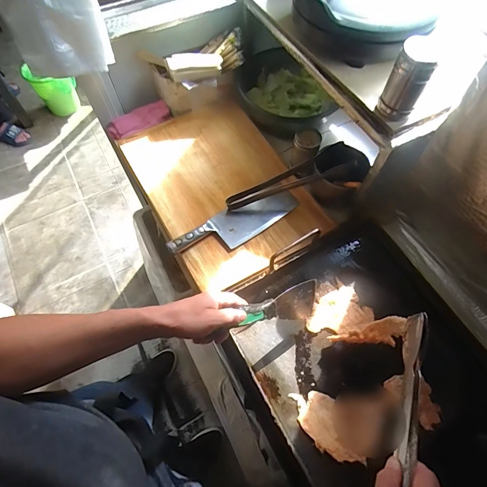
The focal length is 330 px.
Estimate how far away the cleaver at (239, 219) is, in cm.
71.7
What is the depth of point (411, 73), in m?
0.520
